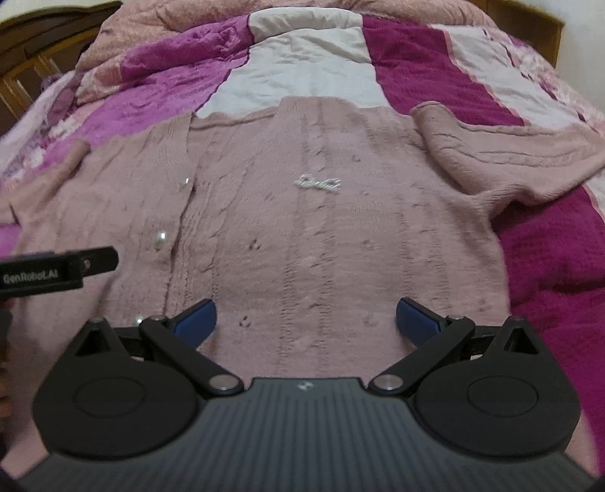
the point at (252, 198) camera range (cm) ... 20.8
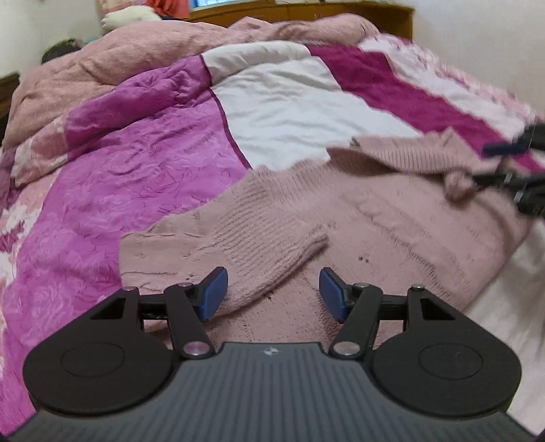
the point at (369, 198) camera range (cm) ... 22.8
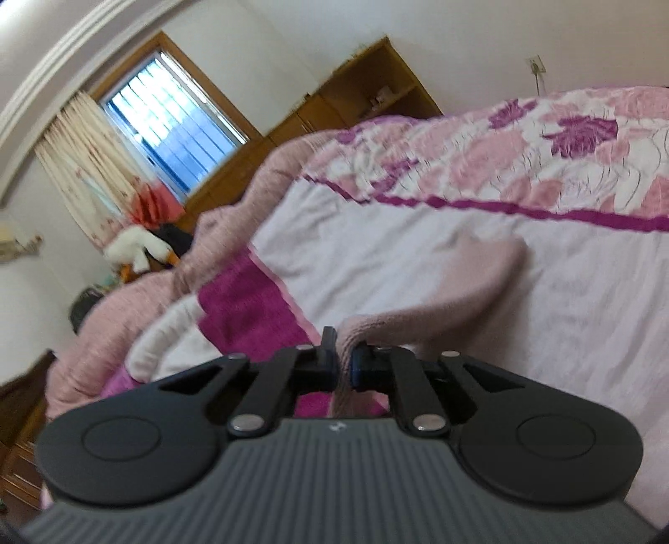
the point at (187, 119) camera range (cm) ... 242.3
